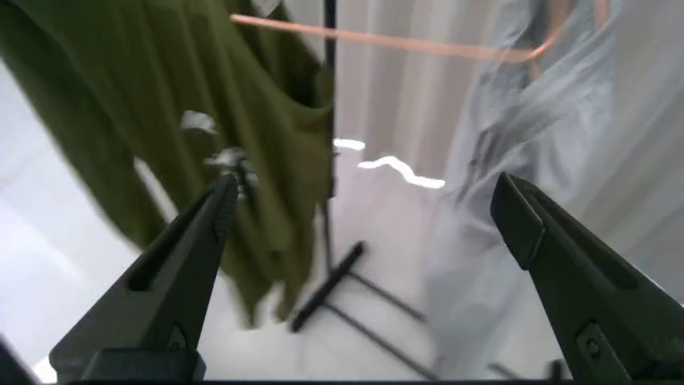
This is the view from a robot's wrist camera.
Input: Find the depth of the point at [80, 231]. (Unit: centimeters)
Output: 128 cm
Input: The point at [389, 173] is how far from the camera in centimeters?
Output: 158 cm
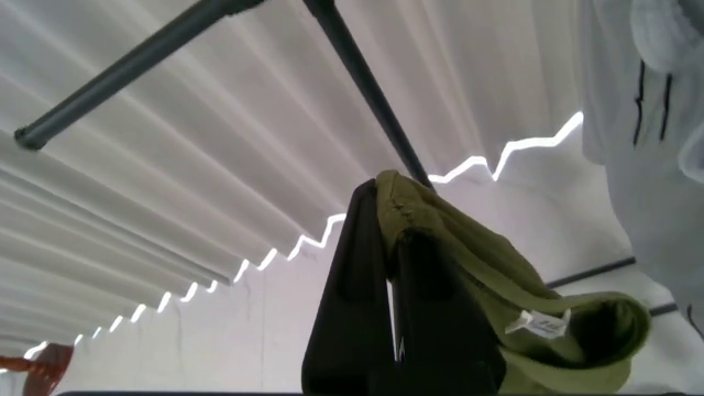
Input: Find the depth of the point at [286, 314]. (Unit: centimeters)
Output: 146 cm
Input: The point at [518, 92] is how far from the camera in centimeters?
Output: 117 cm
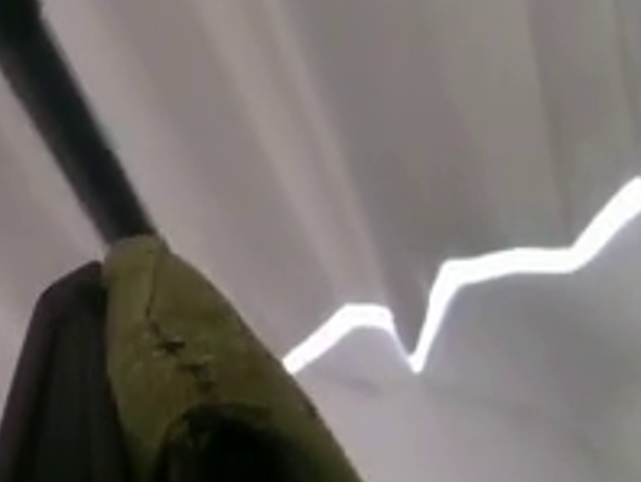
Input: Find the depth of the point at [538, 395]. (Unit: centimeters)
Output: 141 cm
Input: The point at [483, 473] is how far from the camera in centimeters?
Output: 135 cm
